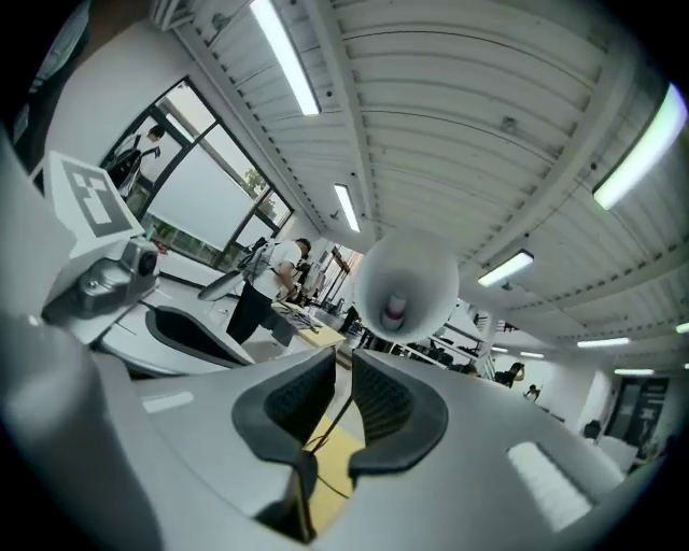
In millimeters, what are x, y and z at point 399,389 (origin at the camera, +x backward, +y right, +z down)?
(-66, 27, 58)

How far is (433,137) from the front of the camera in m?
2.224

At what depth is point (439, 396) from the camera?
0.051m

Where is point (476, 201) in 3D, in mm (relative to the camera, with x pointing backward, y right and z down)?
(-2868, 2924, -1467)

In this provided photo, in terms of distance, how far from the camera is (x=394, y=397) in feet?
0.220

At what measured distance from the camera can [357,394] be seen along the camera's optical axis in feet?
0.307

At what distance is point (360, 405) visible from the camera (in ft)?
0.293

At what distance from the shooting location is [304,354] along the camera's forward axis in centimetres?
8.9

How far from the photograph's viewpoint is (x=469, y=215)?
327.8cm

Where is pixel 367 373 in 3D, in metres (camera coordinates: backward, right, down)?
(-0.086, 0.014, 0.062)

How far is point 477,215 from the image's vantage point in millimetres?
3146

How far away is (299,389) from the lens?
2.66 inches
